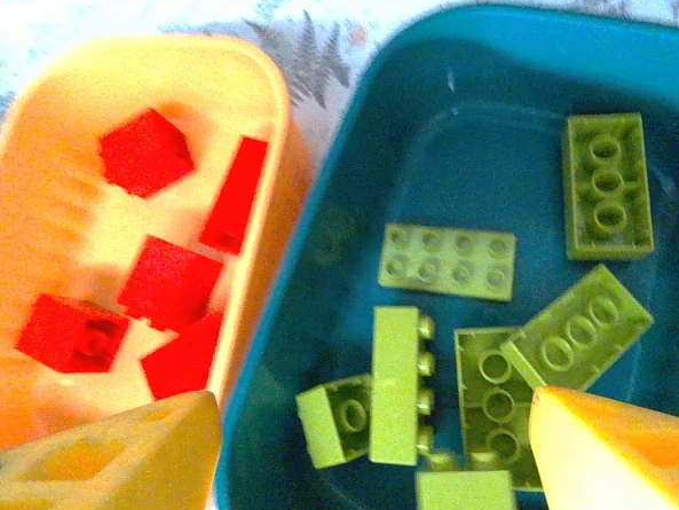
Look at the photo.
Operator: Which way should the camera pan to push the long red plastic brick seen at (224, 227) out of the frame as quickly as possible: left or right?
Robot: right
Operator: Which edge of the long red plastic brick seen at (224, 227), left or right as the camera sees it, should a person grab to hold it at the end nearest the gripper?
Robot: right
